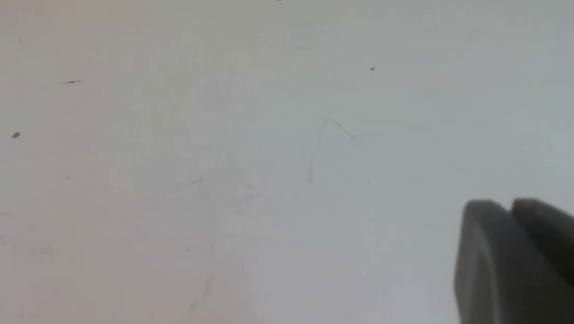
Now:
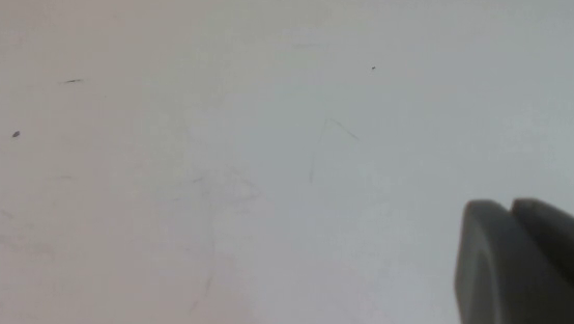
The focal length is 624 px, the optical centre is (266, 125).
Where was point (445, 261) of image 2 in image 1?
[442, 261]
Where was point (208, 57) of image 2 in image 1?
[207, 58]
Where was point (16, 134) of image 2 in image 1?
[15, 135]
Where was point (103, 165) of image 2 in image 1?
[102, 166]
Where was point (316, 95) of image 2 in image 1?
[315, 96]
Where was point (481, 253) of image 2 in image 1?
on the gripper
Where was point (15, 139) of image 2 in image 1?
[14, 140]
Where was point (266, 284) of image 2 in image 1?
[265, 284]
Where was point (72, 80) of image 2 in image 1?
[71, 81]
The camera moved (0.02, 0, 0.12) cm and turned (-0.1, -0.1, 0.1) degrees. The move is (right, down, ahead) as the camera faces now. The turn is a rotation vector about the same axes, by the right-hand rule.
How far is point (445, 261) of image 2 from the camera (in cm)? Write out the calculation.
Match in image 1: (442, 261)
Lens distortion: small
With the camera's turn undone = (442, 261) rotated by (0.1, 0.1, -0.1) degrees = (443, 260)
Shift in x = 443 − 445 = -2 px, too small to triangulate
Depth by eye ≈ 25.7 cm
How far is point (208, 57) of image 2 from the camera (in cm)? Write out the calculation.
Match in image 1: (207, 58)
Lens distortion: small
With the camera's turn undone = (207, 58) rotated by (0.1, 0.1, -0.1) degrees = (208, 57)
Shift in x = 208 − 208 = 0 px, too small to triangulate
Depth by eye ≈ 36.4 cm
